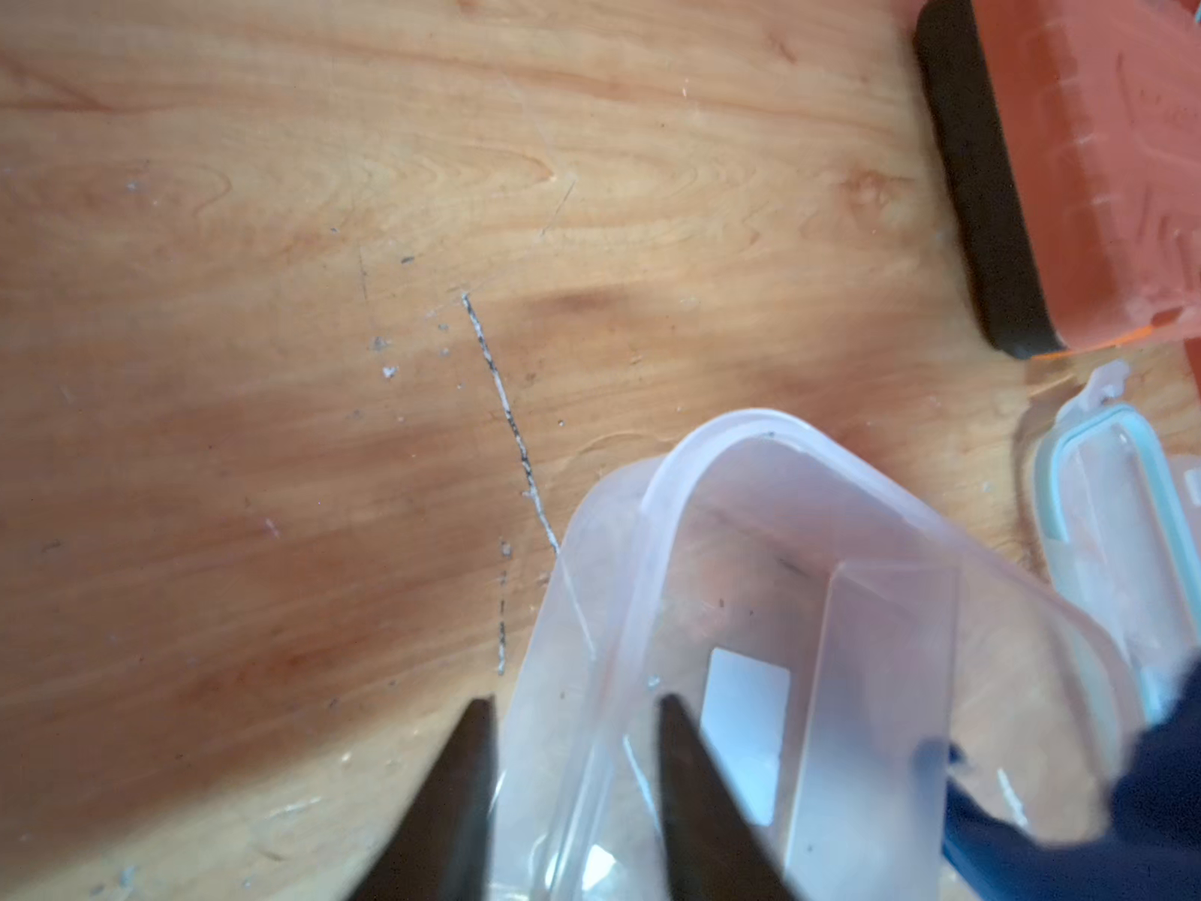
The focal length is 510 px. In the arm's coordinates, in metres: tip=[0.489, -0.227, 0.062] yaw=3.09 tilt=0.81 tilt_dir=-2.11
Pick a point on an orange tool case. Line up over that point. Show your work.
Orange tool case: at (1100, 156)
Where the gripper would land: (498, 678)
Offset right in the image ≈ 0.251 m
Offset up in the image ≈ 0.189 m
Image right, in the arm's axes = (cos(yaw), sin(yaw)) = (cos(3.09), sin(3.09)) = (-0.999, 0.052)
Image up, in the arm's axes = (-sin(yaw), cos(yaw)) = (-0.052, -0.999)
Move = offset right × image right + offset up × image up = 0.251 × (-0.999, 0.052) + 0.189 × (-0.052, -0.999) = (-0.261, -0.176) m
Target = tip + move = (0.489, -0.227) + (-0.261, -0.176) = (0.228, -0.403) m
Distance to move = √((-0.261)² + (-0.176)²) = 0.315 m
Lined up already (within 0.02 m)? 0.315 ≥ 0.02, so no
